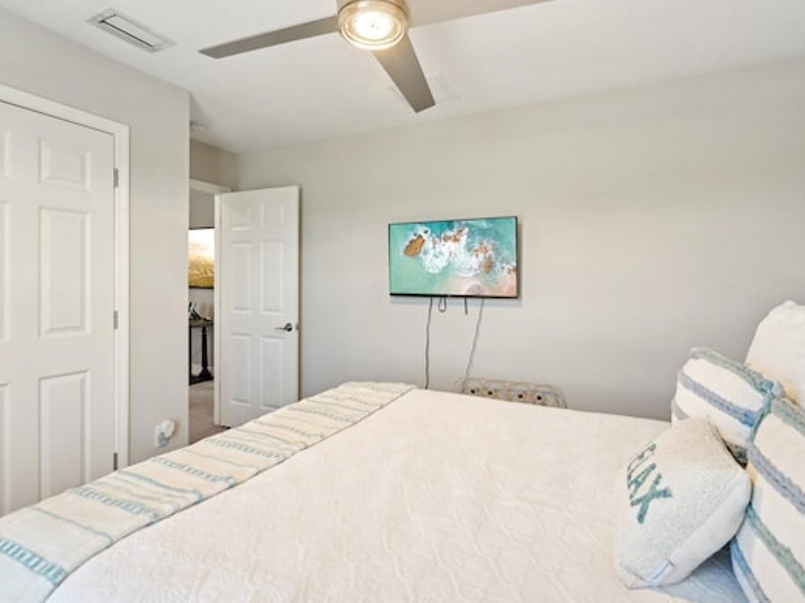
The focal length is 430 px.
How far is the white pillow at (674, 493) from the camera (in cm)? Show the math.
Edges: (681, 419), (681, 580)
True span ≈ 32.4 cm
Span in pixels = 580 − 419 = 161 px
Distance from the camera = focal length × true span / span in pixels = 430 × 32.4 / 161 = 86.5 cm
